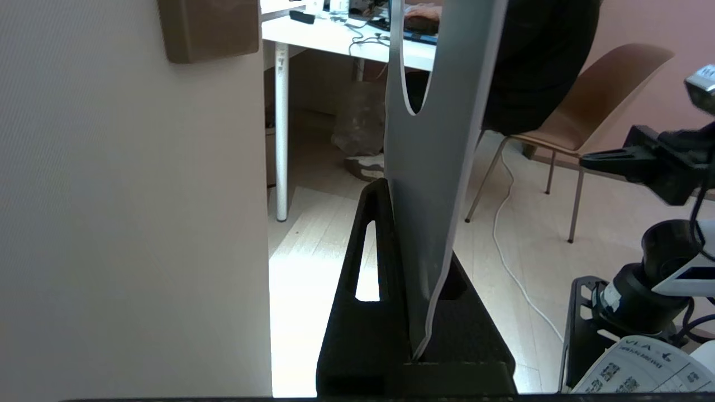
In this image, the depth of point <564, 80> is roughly 116.7 cm.
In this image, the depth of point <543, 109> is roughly 124.8 cm.
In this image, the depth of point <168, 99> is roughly 26.3 cm.
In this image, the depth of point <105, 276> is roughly 26.8 cm.
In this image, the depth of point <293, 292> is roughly 119.0 cm.
